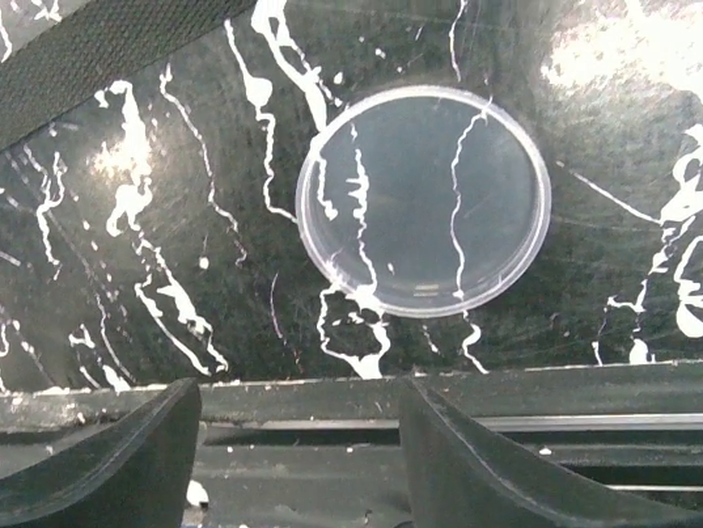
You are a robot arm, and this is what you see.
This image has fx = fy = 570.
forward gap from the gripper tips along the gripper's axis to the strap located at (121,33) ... 71 mm
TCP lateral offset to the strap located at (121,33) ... 47 mm to the left
